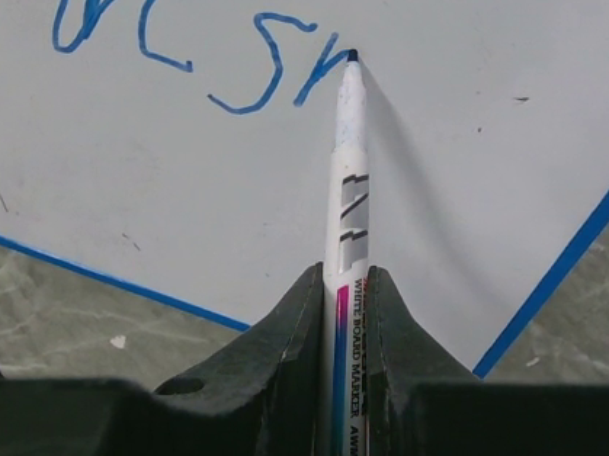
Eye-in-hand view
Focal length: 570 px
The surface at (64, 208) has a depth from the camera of 9.2 inches.
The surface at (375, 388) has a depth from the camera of 3.1 inches.
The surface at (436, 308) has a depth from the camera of 8.4 inches.
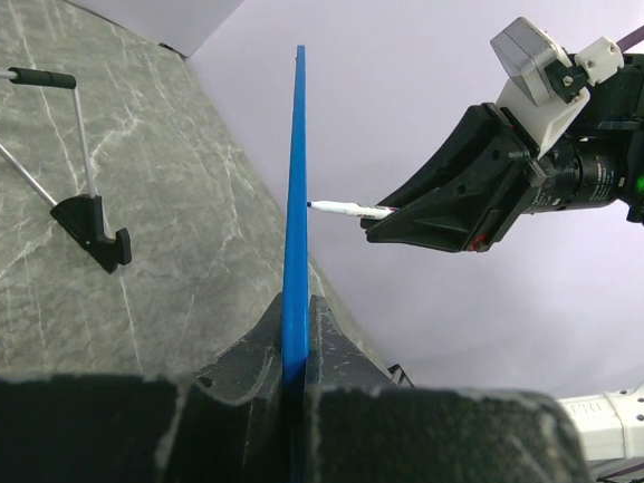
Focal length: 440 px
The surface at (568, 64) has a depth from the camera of 10.0 inches.
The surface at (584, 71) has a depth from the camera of 9.9 inches.
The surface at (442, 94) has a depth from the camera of 28.4 inches.
